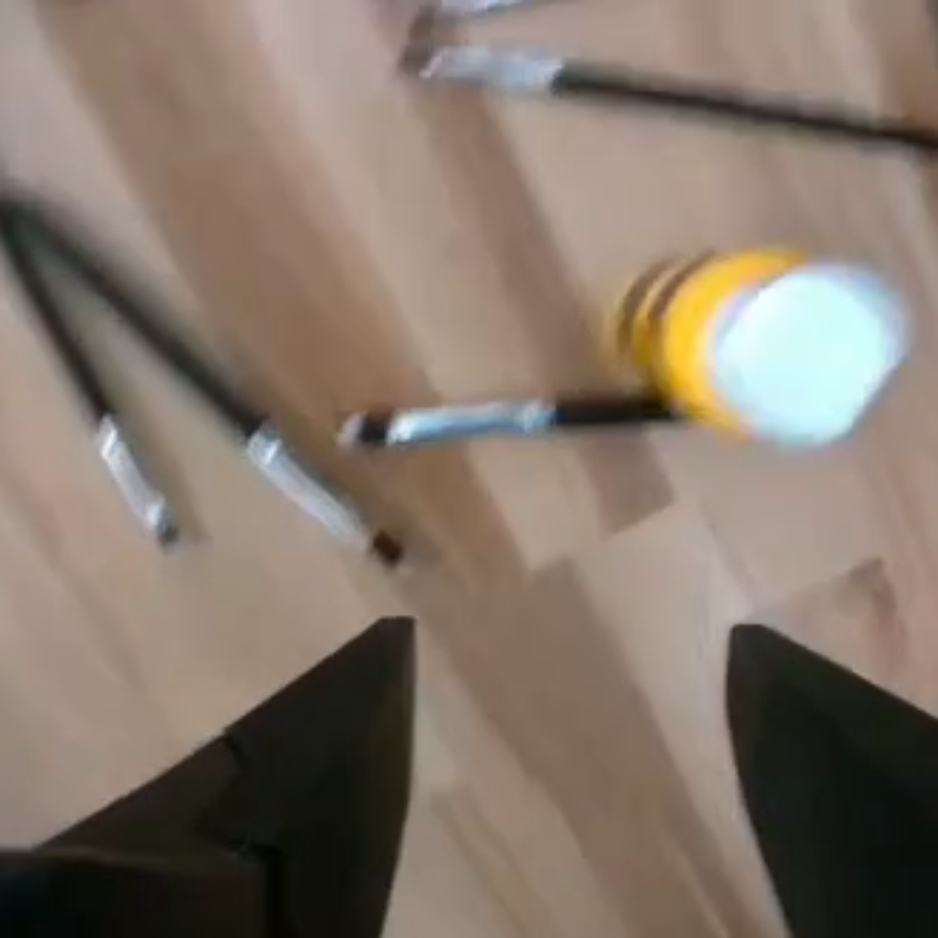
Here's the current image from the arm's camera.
If image x increased to the left instead, would the x of the brush near (503, 423) minus the x of the yellow paint bottle near (751, 337) be positive or negative? -> Positive
A gripper starting at the camera moves straight at a fixed speed. Which of the yellow paint bottle near (751, 337) or the brush near (503, 423) takes more time to reach? -> The brush
Tap the yellow paint bottle near (751, 337) on its right side, camera view. Does the yellow paint bottle near (751, 337) end up closer or farther, relative to the brush near (503, 423)? -> Closer
If the two objects were slid sideways until they lined up along the camera's line of sight, which would block the other from view, the yellow paint bottle near (751, 337) or the brush near (503, 423)? -> The yellow paint bottle
